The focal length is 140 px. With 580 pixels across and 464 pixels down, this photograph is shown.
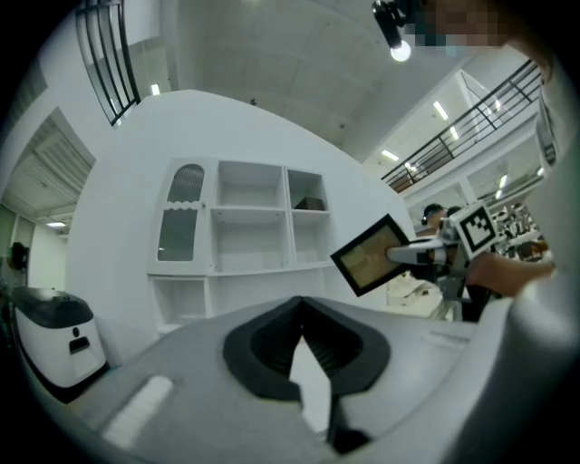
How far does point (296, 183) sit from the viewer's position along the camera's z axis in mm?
1034

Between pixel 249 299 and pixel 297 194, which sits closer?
pixel 249 299

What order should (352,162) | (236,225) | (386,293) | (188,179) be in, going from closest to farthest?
1. (188,179)
2. (236,225)
3. (386,293)
4. (352,162)

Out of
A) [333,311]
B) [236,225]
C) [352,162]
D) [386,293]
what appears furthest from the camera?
[352,162]

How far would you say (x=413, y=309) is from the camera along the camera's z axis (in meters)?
0.890

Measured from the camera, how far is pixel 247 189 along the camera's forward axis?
1.003 metres

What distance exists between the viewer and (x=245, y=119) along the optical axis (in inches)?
49.68

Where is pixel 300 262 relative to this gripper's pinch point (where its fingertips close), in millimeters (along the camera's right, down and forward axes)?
(31, 179, 866)

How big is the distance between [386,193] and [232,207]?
6.580 feet

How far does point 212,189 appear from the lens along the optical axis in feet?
2.169

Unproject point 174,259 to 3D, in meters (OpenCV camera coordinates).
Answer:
(-0.558, 0.136, 0.507)

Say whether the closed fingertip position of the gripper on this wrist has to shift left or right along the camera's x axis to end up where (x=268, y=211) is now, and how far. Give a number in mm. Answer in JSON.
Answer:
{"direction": "left", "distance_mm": 158}

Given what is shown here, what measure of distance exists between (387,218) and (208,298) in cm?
73.0

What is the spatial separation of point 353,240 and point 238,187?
966 millimetres

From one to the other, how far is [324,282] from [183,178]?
3.759 ft

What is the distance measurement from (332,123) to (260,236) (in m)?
4.867

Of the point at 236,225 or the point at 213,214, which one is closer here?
the point at 213,214

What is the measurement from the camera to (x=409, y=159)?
296.1 centimetres

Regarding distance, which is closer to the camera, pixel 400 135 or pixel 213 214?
pixel 213 214

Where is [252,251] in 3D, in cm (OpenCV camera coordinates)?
(-28.3, 14.0, 87.8)

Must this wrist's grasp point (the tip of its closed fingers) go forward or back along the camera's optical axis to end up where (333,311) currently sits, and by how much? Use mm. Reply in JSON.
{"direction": "back", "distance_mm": 28}

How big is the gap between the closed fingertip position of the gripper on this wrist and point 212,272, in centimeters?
61.8

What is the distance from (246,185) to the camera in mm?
1003

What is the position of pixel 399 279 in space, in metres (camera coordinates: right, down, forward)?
(1.119, 0.531, 1.223)

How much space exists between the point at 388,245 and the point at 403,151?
644.3cm

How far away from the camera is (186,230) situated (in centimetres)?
56.2

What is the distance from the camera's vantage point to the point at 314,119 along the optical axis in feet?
12.002
